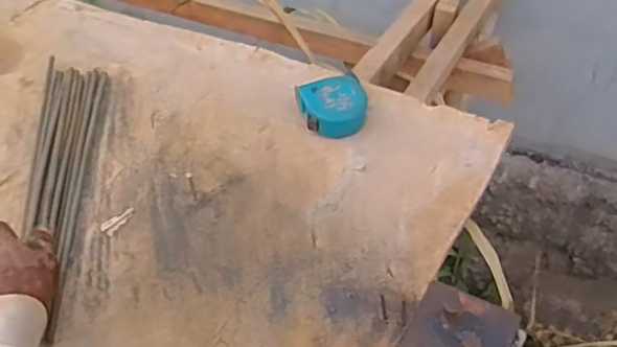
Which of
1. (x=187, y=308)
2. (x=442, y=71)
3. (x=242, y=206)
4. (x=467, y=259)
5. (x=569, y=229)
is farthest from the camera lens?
(x=467, y=259)

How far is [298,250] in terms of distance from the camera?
2.126 feet

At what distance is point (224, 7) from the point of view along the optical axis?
3.977ft

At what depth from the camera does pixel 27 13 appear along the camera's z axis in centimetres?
100.7

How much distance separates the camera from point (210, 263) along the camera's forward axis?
0.643 m

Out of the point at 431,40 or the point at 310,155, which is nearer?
the point at 310,155

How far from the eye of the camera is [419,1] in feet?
3.590

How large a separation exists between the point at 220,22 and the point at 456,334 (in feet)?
2.826

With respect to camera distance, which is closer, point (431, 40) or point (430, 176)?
point (430, 176)

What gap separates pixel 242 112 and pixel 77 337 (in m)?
0.344

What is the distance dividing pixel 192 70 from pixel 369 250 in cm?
38.7

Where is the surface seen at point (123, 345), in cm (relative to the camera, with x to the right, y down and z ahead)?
(-17.5, 16.3, 58.7)

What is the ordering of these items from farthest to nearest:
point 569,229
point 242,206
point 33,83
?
point 569,229
point 33,83
point 242,206

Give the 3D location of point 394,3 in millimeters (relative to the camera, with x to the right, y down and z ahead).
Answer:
(196, -385, 1402)

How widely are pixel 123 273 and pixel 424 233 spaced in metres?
0.316

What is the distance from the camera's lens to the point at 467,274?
1.726m

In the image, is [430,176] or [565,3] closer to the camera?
[430,176]

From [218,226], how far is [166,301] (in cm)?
10.1

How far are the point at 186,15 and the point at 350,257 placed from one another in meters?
0.794

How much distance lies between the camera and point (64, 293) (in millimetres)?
625

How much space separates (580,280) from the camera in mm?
1599

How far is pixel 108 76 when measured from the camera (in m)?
0.861

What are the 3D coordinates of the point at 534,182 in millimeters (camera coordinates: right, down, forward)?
(550, 22, 1501)
